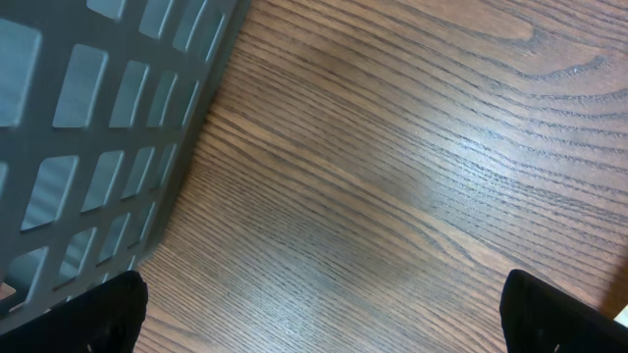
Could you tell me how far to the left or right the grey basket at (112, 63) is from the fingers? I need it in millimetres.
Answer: 67 left
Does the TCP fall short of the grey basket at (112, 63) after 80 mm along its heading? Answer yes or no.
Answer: no
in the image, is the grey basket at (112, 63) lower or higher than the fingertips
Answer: higher
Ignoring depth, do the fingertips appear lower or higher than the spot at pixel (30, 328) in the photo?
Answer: higher
